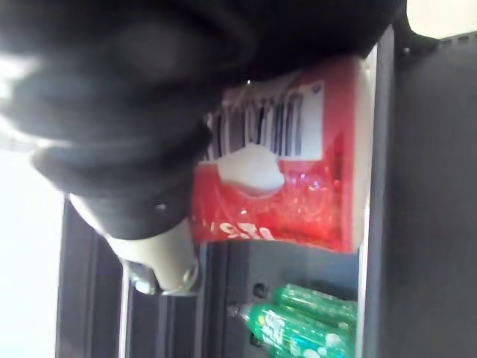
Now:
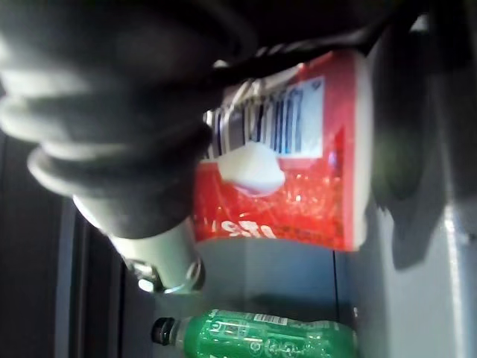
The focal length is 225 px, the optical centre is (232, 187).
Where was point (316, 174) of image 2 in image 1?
moved
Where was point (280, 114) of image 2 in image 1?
moved
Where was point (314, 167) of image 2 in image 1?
moved
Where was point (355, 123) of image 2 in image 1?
moved
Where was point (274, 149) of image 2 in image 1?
moved
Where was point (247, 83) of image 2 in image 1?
moved
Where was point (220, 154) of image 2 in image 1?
moved
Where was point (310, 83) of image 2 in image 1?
moved
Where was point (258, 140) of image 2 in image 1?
moved
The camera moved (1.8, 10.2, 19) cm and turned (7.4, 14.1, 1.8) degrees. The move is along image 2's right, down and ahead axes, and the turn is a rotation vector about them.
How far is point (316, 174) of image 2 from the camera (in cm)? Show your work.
Match in image 1: it moved, so can't triangulate
Depth by eye ~ 7.4 cm
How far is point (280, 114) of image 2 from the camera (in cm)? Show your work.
Match in image 1: it moved, so can't triangulate
Depth by eye ~ 7.6 cm
